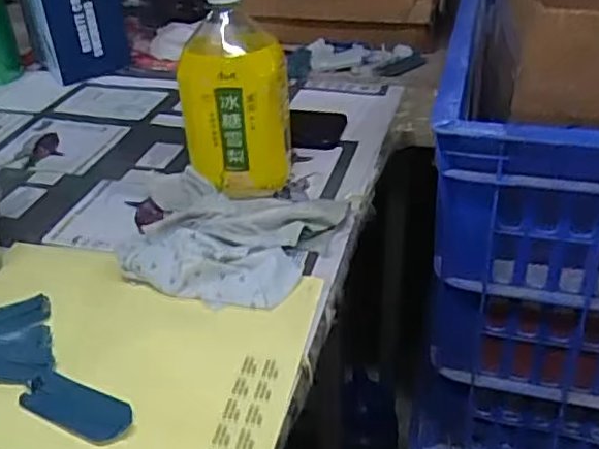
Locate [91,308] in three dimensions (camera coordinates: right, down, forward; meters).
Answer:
(-0.164, 0.066, 0.521)

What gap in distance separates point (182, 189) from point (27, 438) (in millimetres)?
279

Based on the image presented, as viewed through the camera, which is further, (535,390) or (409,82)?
(409,82)

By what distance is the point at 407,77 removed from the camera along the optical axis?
917mm

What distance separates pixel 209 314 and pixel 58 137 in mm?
383

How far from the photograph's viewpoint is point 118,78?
3.042 ft

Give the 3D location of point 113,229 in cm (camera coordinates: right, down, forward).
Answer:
(-17.7, 0.5, 62.2)

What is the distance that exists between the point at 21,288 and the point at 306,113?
40.0cm

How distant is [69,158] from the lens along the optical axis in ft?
2.412

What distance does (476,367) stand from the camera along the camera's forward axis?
28.14 inches

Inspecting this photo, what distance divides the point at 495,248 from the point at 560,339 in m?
0.122

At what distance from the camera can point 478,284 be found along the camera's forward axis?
2.164ft

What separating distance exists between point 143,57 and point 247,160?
47.8cm

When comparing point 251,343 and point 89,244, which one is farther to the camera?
point 89,244

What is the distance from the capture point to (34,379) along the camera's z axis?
45.0 cm

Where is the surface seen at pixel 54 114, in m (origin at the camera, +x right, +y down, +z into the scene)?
(-0.318, -0.143, 0.838)

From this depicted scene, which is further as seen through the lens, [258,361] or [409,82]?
[409,82]

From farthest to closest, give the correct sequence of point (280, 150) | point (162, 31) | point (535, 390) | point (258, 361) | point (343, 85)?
point (162, 31), point (343, 85), point (535, 390), point (280, 150), point (258, 361)

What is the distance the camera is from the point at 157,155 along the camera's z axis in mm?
729

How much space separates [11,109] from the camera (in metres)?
0.855

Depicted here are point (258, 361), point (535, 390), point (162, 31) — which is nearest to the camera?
point (258, 361)

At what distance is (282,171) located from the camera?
2.099 feet

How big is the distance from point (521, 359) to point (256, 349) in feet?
1.102
